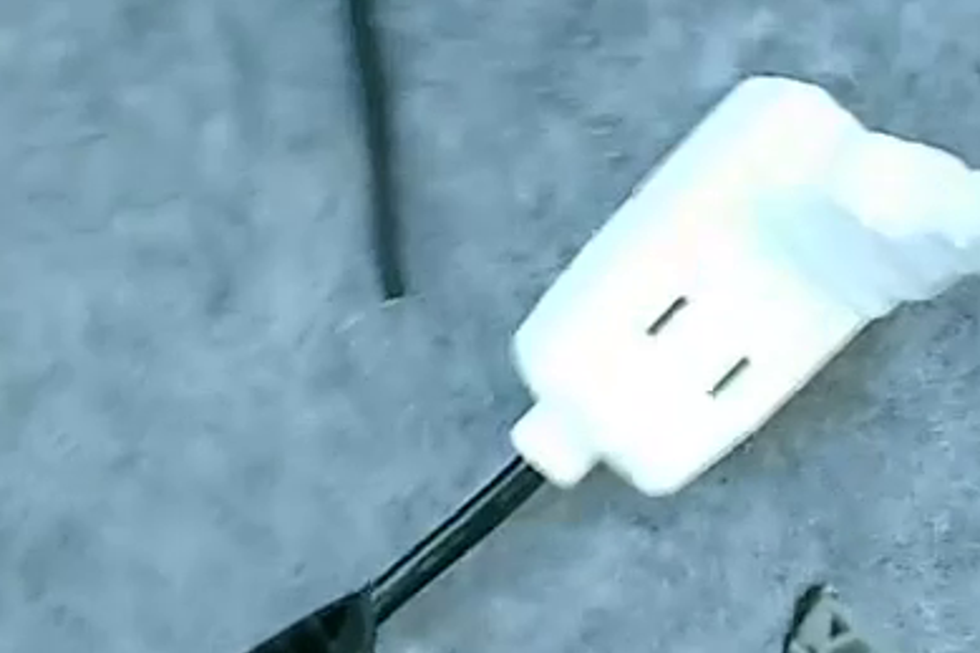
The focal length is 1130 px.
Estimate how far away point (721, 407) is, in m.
0.147
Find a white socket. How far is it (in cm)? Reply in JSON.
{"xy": [696, 321], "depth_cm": 14.1}
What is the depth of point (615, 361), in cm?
14.4
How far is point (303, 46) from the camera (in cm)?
14.3
